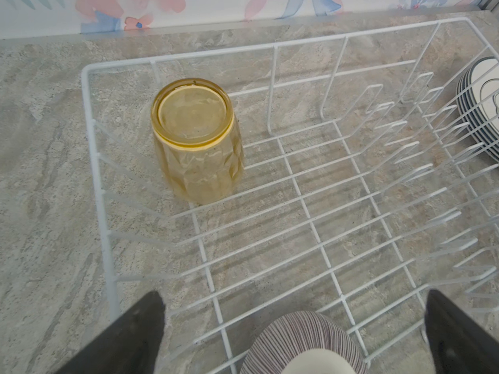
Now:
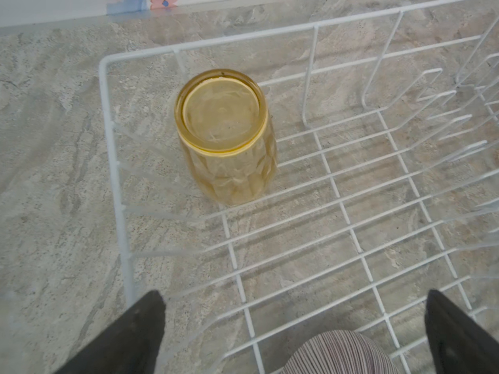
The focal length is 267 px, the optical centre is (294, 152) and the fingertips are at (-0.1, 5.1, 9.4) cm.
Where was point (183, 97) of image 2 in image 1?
[159, 100]
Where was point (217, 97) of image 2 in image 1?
[189, 105]
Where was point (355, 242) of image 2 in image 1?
[315, 235]
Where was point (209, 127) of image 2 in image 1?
[182, 130]
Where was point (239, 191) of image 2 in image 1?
[209, 189]
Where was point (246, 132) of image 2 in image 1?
[216, 131]
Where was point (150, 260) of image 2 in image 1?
[120, 260]
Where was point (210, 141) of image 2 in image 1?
[183, 138]
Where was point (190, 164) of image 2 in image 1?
[163, 163]
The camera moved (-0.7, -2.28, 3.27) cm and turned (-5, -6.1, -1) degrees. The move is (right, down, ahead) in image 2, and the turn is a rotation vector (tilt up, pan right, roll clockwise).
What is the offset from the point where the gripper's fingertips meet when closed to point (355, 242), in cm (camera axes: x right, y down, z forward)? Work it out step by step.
In image 1: (315, 235)
Lens distortion: small
With the camera's turn undone = (315, 235) rotated by (5, 6.1, 1) degrees = (342, 212)
Parallax in y = 212 - 242 = -30 px
Pixels from centre = 212 - 152 = 60 px
Depth = (focal length × move down - pixels from centre × move ahead) / parallax = (267 × (-2.28) - 60 × 3.27) / (-30) = (-608.76 - 196.2) / (-30) = -804.96 / (-30) = 26.8 cm
Right of the camera ≈ 6.2 cm
Down from the camera ≈ 8.5 cm
Offset = (right, down, depth) - fingertips = (6.2, 8.5, 26.8) - (-0.1, 5.1, 9.4) = (6.3, 3.4, 17.4) cm
Between the fingers? no
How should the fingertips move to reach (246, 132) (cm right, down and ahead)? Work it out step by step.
In image 1: (216, 131)
Lens distortion: small
With the camera's turn undone = (216, 131) rotated by (5, 6.1, 1) degrees = (246, 107)
Parallax in y = 107 - 132 = -25 px
Pixels from centre = 107 - 152 = -45 px
Depth = (focal length × move down - pixels from centre × move ahead) / parallax = (267 × (-2.28) - (-45) × 3.27) / (-25) = (-608.76 - (-147.15)) / (-25) = -461.61 / (-25) = 18.5 cm
Right of the camera = (x - centre x) × depth / focal length = (246 - 294) × 18.5 / 267 = -3.3 cm
Down from the camera = (y - centre y) × depth / focal length = (132 - 152) × 18.5 / 267 = -1.4 cm
Offset = (right, down, depth) - fingertips = (-3.3, -1.4, 18.5) - (-0.1, 5.1, 9.4) = (-3.2, -6.5, 9.1) cm
Between the fingers? no
